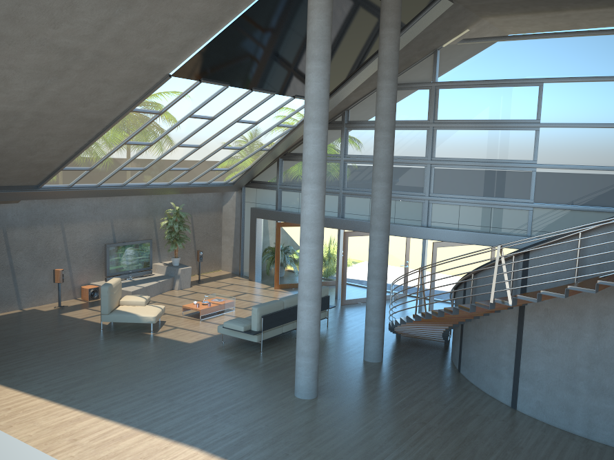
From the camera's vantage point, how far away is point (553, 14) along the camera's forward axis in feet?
43.6

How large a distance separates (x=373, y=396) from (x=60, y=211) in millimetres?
9527

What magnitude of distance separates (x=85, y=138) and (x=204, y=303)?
482cm

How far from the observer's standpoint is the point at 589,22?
13.9 m

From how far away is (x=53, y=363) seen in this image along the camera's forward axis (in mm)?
11045

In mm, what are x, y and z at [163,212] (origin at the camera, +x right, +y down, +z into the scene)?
(-4261, -521, 18140)

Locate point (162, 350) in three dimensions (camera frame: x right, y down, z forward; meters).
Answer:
(-2.84, 2.37, 12.00)

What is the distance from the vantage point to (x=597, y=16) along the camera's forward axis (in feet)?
44.0

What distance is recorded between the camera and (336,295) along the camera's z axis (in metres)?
16.9

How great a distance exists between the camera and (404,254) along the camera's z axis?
1718cm

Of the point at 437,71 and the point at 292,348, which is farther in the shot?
the point at 437,71

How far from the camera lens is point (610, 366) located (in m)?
8.49

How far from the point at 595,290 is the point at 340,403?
4.25m

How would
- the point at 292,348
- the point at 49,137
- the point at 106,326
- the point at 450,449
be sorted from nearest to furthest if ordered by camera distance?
the point at 450,449 → the point at 49,137 → the point at 292,348 → the point at 106,326

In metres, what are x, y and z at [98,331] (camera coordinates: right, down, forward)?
(-4.48, 2.19, 13.08)

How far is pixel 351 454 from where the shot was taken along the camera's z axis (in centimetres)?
803

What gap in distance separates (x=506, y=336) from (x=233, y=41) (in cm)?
673

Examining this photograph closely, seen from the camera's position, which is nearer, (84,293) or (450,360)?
(450,360)

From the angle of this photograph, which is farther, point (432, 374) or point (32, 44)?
point (432, 374)

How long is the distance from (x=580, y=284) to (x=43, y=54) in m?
8.10

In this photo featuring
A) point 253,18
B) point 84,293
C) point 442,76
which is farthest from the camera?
point 84,293

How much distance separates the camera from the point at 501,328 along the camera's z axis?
9.98 meters

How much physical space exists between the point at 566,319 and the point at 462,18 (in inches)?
295
